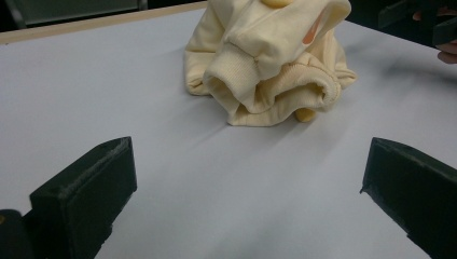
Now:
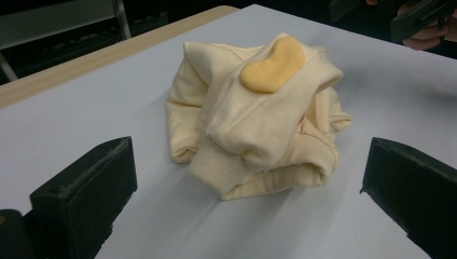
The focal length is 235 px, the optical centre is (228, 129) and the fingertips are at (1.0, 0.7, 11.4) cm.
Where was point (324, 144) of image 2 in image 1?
[329, 76]
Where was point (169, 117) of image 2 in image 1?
[187, 60]
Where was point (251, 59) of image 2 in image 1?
out of view
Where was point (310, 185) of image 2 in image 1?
[313, 104]
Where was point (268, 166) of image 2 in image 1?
[277, 68]
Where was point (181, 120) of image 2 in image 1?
[198, 61]
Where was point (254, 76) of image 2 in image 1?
out of view
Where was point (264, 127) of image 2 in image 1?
[277, 30]
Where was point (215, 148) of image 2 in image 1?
[231, 50]
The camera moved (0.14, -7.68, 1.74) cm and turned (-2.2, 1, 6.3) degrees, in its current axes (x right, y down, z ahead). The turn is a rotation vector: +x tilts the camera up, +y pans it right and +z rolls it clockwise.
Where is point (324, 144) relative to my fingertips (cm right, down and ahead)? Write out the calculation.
In image 1: (329, 76)
Lens distortion: small
Without the rotation = (329, 76) rotated by (2.2, -1, -6.3) degrees = (318, 56)
Shift in y = 56 - 144 = -88 px
Pixels from centre = 56 - 129 = -73 px
Depth = (focal length * move down - pixels from centre * move ahead) / shift = (235 * (-7.68) - (-73) * 1.74) / (-88) = (-1804.8 - (-127.02)) / (-88) = -1677.78 / (-88) = 19.1 cm
Right of the camera = (x - centre x) * depth / focal length = (324 - 228) * 19.1 / 235 = 7.8 cm
Down from the camera = (y - centre y) * depth / focal length = (144 - 129) * 19.1 / 235 = 1.2 cm
From the fingertips = (right, down, depth) - fingertips = (7.8, 1.2, 19.1) - (1.0, 0.7, 11.4) = (6.8, 0.5, 7.7) cm
Between the fingers? no
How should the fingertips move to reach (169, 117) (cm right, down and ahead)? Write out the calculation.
In image 1: (187, 60)
Lens distortion: small
Without the rotation = (187, 60) rotated by (2.2, -1, -6.3) degrees = (174, 55)
Shift in y = 55 - 117 = -62 px
Pixels from centre = 55 - 129 = -74 px
Depth = (focal length * move down - pixels from centre * move ahead) / shift = (235 * (-7.68) - (-74) * 1.74) / (-62) = (-1804.8 - (-128.76)) / (-62) = -1676.04 / (-62) = 27.0 cm
Right of the camera = (x - centre x) * depth / focal length = (169 - 228) * 27.0 / 235 = -6.8 cm
Down from the camera = (y - centre y) * depth / focal length = (117 - 129) * 27.0 / 235 = -1.4 cm
From the fingertips = (right, down, depth) - fingertips = (-6.8, -1.4, 27.0) - (1.0, 0.7, 11.4) = (-7.8, -2.1, 15.6) cm
Between the fingers? no
